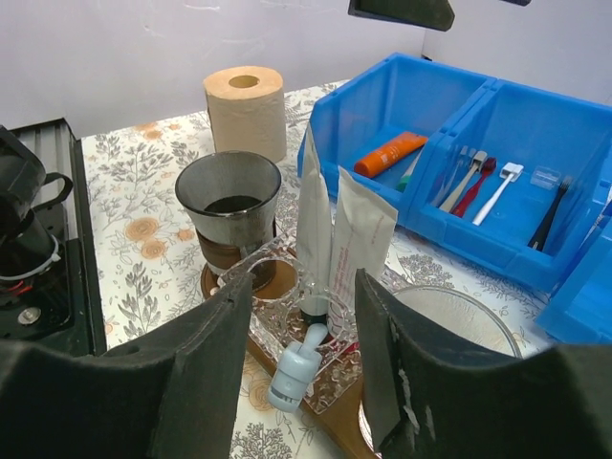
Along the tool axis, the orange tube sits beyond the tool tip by 36.7 centimetres.
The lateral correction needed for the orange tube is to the right.
